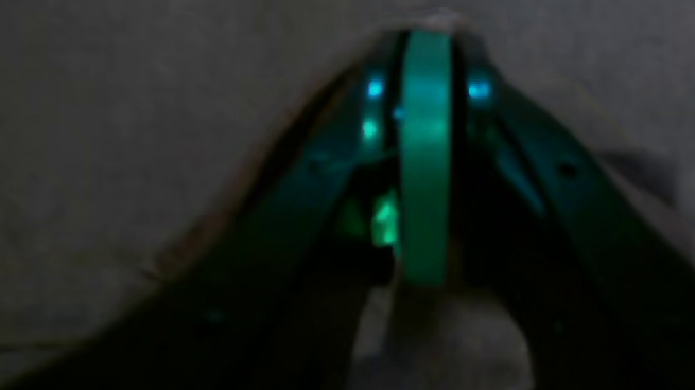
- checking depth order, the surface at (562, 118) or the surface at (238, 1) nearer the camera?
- Between the surface at (562, 118) and the surface at (238, 1), the one more in the foreground is the surface at (562, 118).
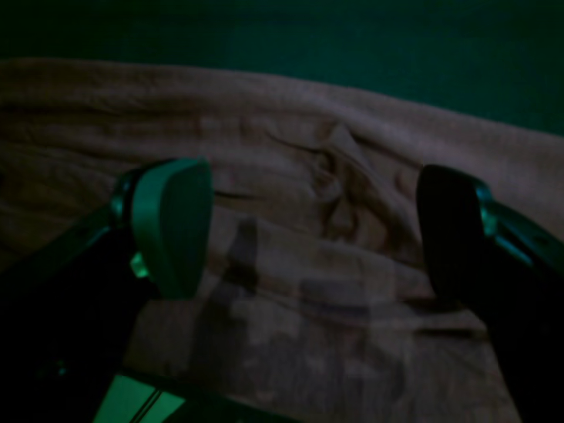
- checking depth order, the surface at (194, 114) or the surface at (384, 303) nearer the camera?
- Between the surface at (194, 114) and the surface at (384, 303), the one more in the foreground is the surface at (384, 303).
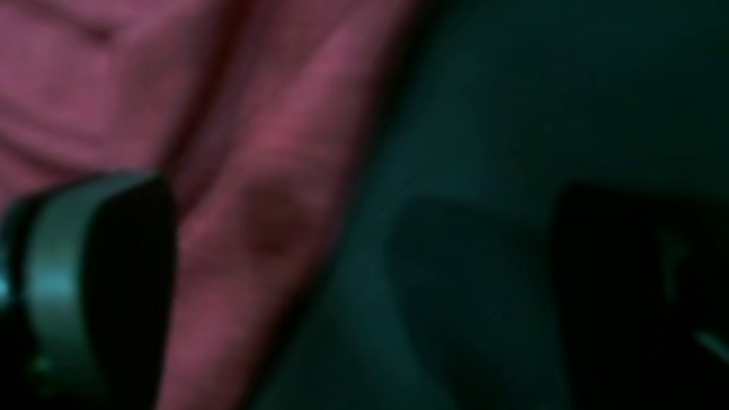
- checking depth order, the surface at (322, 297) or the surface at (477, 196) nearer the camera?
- Between the surface at (322, 297) and the surface at (477, 196), the one more in the foreground is the surface at (477, 196).
